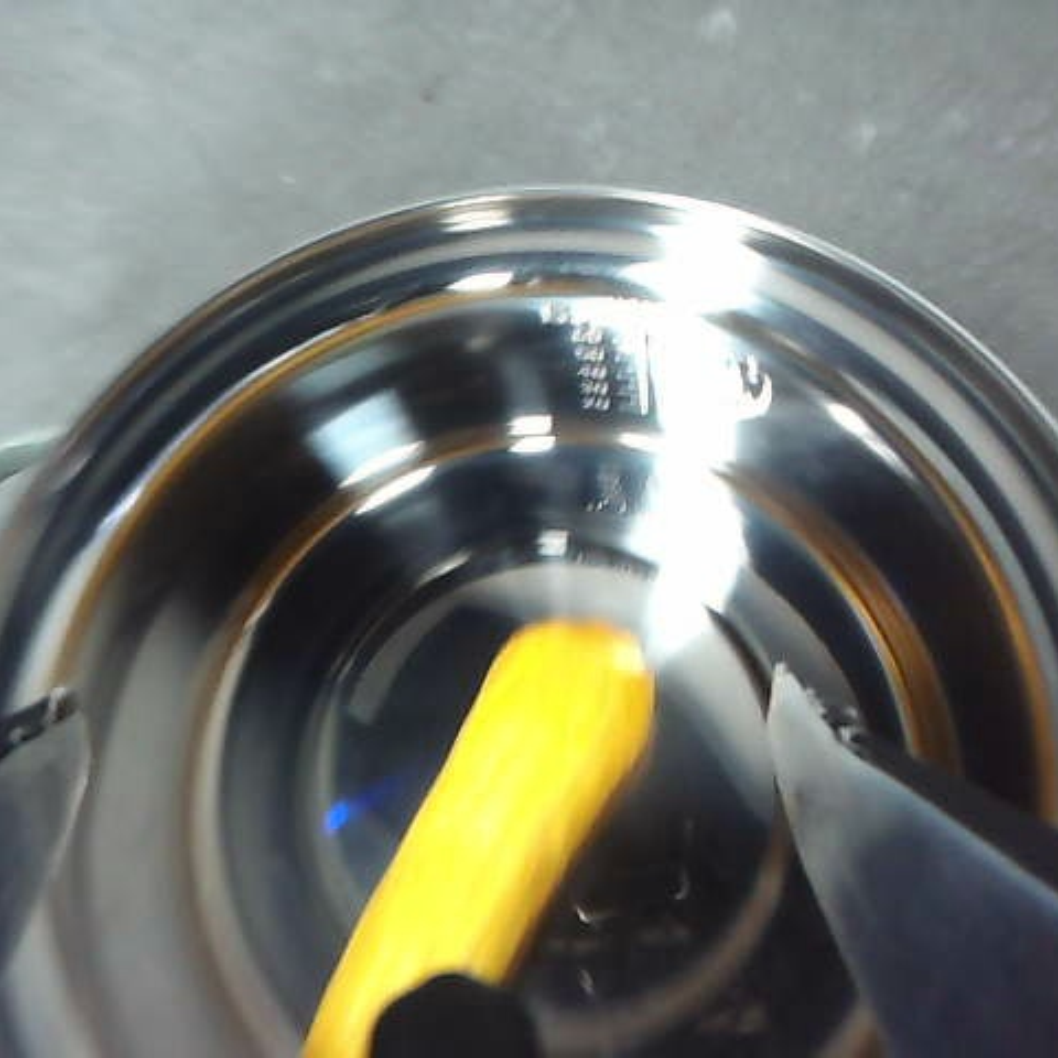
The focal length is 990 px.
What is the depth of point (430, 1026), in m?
0.21
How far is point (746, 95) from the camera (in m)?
0.40
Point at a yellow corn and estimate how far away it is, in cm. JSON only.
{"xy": [554, 737], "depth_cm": 23.2}
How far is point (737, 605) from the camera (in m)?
0.27
